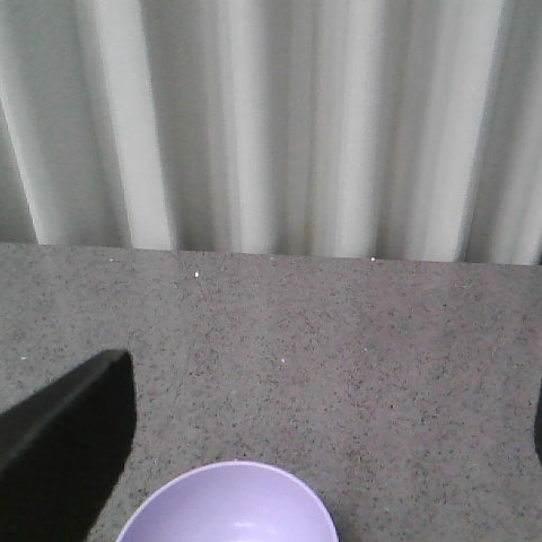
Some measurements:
Gripper needs to face the bowl. What's the shift across and up/down (cm)? No need to be exact. left: 8 and down: 23
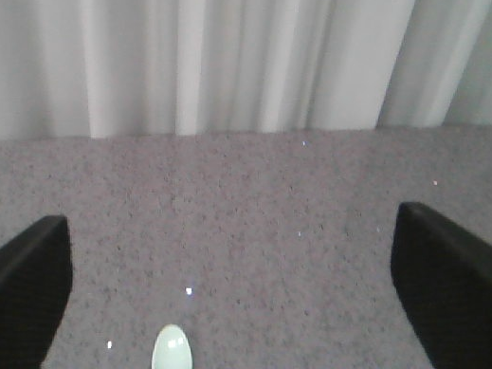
Gripper needs to face the spoon. What's the shift across and up/down (cm)? No need to be exact. left: 4 and down: 26
